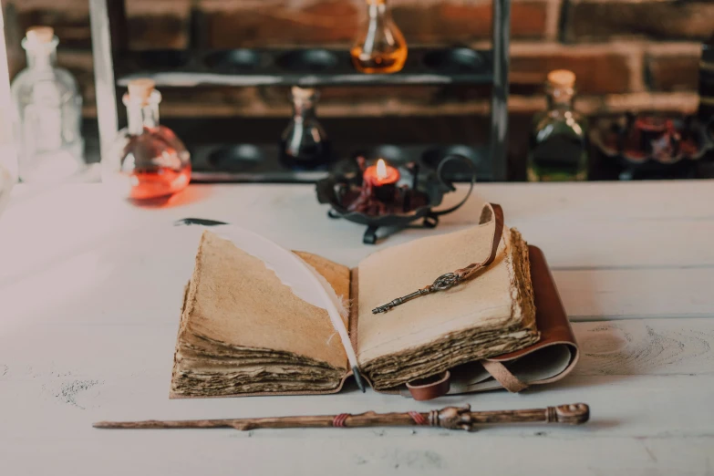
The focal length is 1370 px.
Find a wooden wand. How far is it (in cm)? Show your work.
Pixel: (370, 418)
Edge pixels: (93, 425), (589, 414)
Span in the image = √((589 − 93)² + (425 − 414)²) = 496 px
Physical span ≈ 35.2 cm
Depth = focal length × physical span / span in the image = 1370 × 35.2 / 496 = 97.2 cm
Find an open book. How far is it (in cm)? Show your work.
Pixel: (387, 344)
Edge pixels: (179, 333), (559, 311)
Span in the image = √((559 − 179)² + (333 − 311)²) = 381 px
Physical span ≈ 28.2 cm
Depth = focal length × physical span / span in the image = 1370 × 28.2 / 381 = 101.4 cm
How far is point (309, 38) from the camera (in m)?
1.650
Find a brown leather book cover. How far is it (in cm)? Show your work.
Pixel: (318, 366)
Edge pixels: (181, 333), (575, 346)
Span in the image = √((575 − 181)² + (346 − 333)²) = 394 px
Physical span ≈ 29.0 cm
Depth = focal length × physical span / span in the image = 1370 × 29.0 / 394 = 100.8 cm
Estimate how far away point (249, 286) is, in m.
1.073
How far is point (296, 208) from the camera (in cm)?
134.7
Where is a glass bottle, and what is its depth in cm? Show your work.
Pixel: (46, 112)
Edge pixels: (39, 26), (52, 181)
Span in the image = √((52 − 39)² + (181 − 26)²) = 156 px
Physical span ≈ 16.8 cm
Depth = focal length × physical span / span in the image = 1370 × 16.8 / 156 = 147.5 cm
